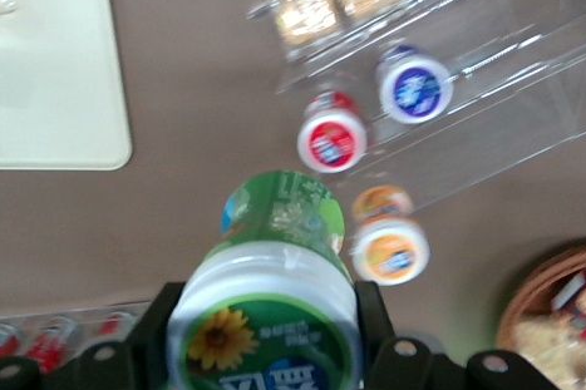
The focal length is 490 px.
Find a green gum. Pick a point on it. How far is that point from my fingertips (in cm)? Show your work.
Where the fingertips would meet: pixel (273, 299), depth ~ 15.5 cm
Green gum: pixel (266, 331), depth ~ 12.3 cm
Ahead = object depth - fingertip depth = 12.3 - 15.5 = -3.2 cm
Right of the fingertips ~ 0.0 cm
Down from the fingertips ~ -0.3 cm
Distance = sqrt(ahead**2 + right**2 + down**2) = sqrt((-3.2)**2 + 0.0**2 + (-0.3)**2) = 3.2 cm
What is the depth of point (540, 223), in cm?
62.5
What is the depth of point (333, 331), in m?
0.122
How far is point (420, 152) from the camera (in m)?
0.586
